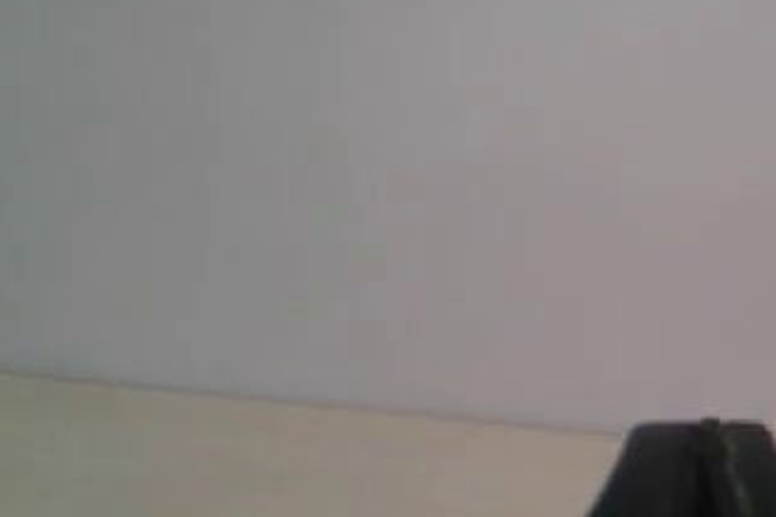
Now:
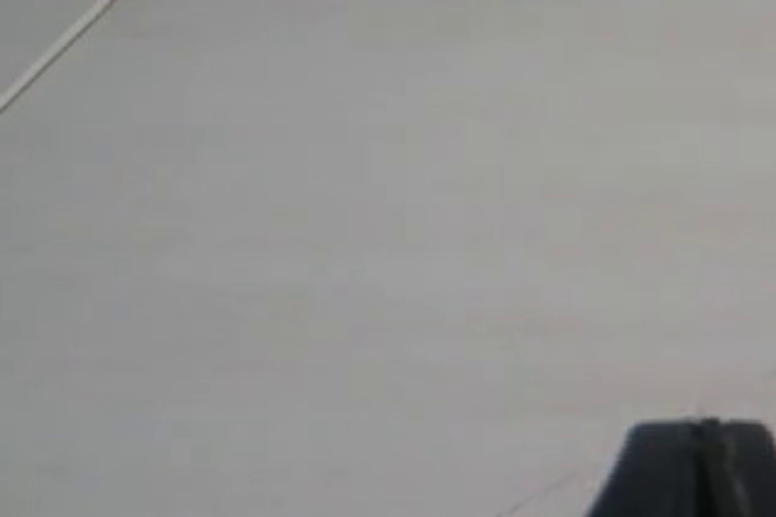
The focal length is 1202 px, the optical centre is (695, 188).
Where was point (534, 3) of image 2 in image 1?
[272, 504]
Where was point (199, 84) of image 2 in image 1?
out of view
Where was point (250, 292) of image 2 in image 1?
out of view
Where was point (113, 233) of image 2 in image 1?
out of view
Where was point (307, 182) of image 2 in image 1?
out of view
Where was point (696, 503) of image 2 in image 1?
on the gripper
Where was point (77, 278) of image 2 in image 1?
out of view
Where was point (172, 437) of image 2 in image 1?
out of view
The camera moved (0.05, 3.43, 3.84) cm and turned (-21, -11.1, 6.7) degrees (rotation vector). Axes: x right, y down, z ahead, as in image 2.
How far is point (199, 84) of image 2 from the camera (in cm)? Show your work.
Match in image 1: out of view, so can't triangulate
Depth ~ 54.3 cm
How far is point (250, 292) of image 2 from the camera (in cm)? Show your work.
Match in image 1: out of view, so can't triangulate
Depth ~ 42.1 cm
